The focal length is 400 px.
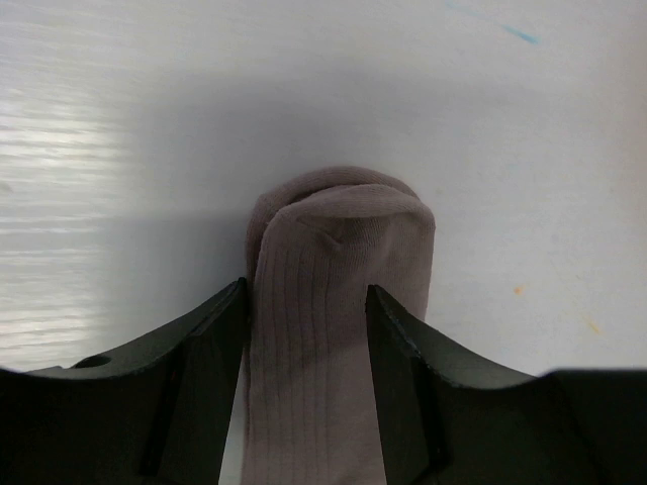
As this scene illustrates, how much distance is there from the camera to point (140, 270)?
138mm

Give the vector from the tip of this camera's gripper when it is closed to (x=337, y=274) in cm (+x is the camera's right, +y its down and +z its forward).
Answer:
(1.2, -0.6, 1.4)

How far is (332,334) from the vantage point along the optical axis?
0.170 m

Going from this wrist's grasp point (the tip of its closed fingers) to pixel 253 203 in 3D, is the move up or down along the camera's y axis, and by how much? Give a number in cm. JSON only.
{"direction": "up", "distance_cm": 3.3}

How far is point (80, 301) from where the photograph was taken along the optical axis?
13.3cm

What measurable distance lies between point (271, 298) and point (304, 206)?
3.9 centimetres

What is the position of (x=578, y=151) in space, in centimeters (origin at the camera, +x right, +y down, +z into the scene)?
(12.8, -4.7, 19.6)

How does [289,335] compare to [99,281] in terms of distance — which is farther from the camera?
[289,335]

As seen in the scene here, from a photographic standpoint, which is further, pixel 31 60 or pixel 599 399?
pixel 31 60

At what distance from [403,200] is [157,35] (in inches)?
4.12

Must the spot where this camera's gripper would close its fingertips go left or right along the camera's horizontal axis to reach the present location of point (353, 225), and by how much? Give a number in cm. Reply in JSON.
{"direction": "right", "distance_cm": 1.8}

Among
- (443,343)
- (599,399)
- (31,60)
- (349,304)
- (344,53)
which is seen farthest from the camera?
(349,304)

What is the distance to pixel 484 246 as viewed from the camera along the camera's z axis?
188mm

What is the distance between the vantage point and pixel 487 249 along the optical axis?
0.189 m

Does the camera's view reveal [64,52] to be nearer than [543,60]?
Yes

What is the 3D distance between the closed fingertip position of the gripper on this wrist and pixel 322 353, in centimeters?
3.7

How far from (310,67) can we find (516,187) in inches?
4.42

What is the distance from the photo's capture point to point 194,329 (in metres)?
0.096

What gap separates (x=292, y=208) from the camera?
14.8 cm

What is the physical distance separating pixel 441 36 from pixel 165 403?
0.527 feet

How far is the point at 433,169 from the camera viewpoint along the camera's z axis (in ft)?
0.555

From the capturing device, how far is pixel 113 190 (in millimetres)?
129

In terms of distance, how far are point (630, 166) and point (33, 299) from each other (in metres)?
0.280

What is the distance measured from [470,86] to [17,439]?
18.0 centimetres

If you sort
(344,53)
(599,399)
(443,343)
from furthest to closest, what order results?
(344,53) > (443,343) > (599,399)

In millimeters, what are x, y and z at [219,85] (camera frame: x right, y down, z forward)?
(-35, -54, 134)

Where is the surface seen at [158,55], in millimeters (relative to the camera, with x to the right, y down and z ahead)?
(-52, -61, 125)
